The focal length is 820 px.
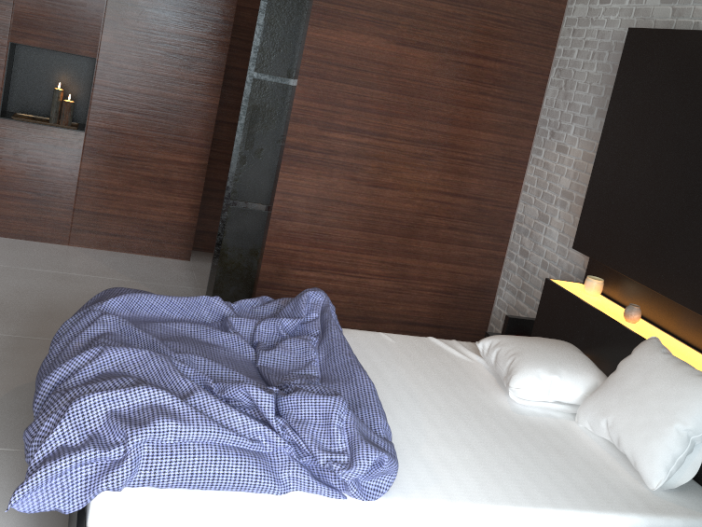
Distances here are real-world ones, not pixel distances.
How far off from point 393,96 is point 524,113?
32.9 inches

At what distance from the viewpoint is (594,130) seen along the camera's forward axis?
14.5 feet

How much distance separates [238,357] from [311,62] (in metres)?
2.06

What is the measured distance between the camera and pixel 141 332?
2851 mm

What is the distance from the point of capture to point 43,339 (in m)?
4.05

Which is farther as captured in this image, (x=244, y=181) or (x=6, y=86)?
(x=6, y=86)

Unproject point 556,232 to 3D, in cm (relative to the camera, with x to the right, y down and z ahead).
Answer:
(115, -18, 466)

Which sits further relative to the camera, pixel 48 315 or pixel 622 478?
pixel 48 315

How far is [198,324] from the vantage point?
3.16 metres

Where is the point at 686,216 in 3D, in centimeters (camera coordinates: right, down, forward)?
(138, -19, 343)

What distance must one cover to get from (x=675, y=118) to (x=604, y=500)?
1.69 m

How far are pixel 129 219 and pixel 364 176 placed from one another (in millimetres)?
1877

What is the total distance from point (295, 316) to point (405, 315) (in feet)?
6.18

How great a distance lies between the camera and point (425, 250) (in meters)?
5.00

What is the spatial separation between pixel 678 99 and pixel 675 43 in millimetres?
264

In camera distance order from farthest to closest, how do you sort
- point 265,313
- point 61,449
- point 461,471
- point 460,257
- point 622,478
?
1. point 460,257
2. point 265,313
3. point 622,478
4. point 461,471
5. point 61,449

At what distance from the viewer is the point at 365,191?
4.79 m

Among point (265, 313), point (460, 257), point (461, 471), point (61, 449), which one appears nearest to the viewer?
point (61, 449)

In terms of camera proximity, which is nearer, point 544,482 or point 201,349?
point 544,482

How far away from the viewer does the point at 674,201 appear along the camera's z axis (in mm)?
3503

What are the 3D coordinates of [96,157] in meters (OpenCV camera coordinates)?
(-1.73, -0.72, 5.49)

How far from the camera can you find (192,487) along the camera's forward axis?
2.23 metres

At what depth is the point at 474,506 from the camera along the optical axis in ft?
8.27
